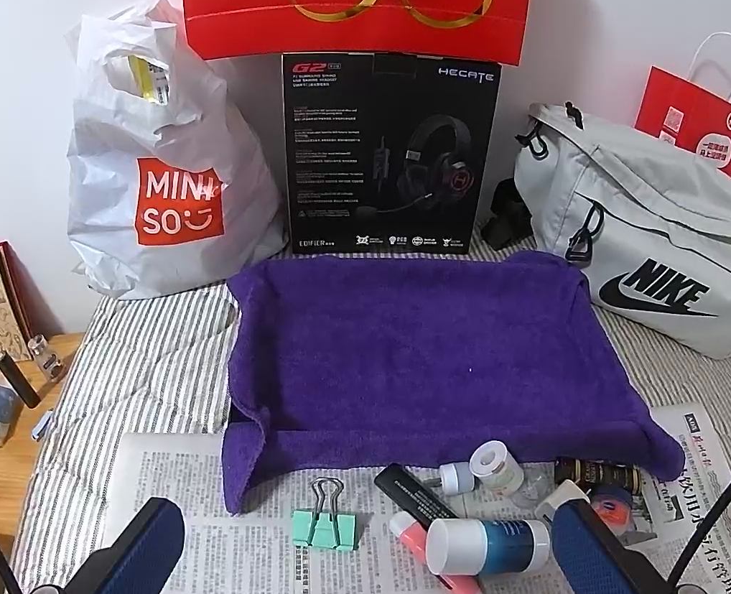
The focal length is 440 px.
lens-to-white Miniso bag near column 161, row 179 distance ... 36.3 centimeters
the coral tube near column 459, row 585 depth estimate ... 22.7 centimeters
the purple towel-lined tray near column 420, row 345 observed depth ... 39.7 centimeters
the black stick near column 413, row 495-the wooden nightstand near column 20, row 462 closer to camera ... the black stick
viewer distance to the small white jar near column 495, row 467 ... 26.6 centimeters
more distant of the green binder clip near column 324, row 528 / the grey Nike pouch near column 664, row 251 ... the grey Nike pouch
